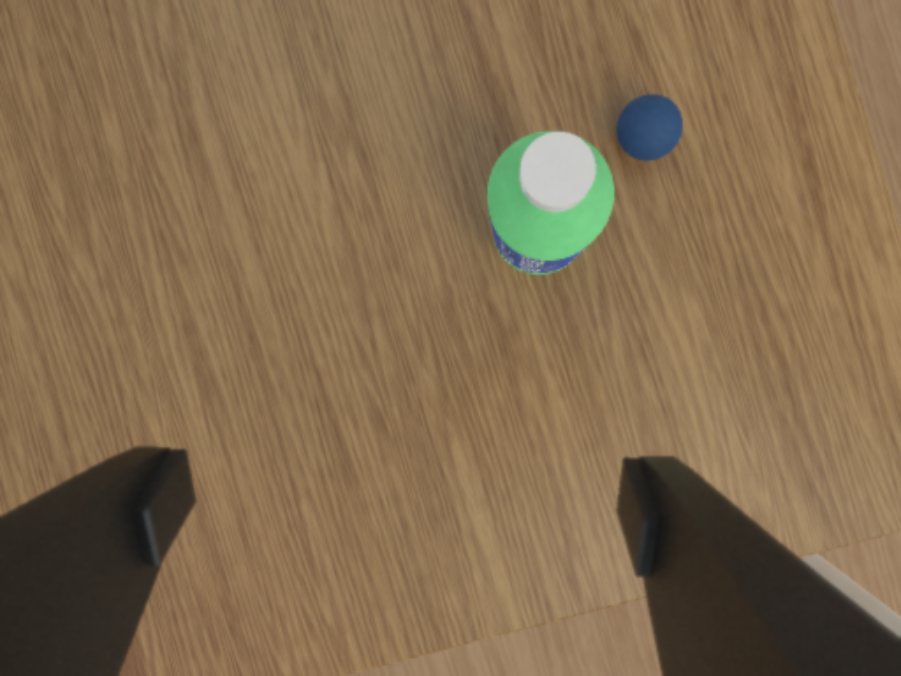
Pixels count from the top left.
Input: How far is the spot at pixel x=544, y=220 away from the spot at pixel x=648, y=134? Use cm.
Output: 14.9
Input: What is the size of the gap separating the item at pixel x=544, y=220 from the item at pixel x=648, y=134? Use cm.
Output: 3.9
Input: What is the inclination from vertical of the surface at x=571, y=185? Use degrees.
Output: 90
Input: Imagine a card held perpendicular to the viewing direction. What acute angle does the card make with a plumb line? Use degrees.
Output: 85
